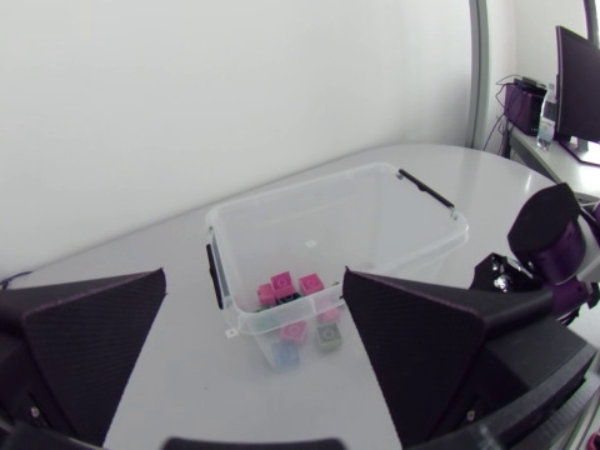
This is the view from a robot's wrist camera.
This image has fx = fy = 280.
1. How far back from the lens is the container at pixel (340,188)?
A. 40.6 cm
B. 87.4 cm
A
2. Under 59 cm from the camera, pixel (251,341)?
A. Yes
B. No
A
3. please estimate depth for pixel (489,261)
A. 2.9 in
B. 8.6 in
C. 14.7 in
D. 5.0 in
B
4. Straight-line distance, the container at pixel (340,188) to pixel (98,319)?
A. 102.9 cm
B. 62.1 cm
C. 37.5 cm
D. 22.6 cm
C
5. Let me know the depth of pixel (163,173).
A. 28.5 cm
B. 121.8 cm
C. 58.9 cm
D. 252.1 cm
C
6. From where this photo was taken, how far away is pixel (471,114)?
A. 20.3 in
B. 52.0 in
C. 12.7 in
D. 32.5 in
D
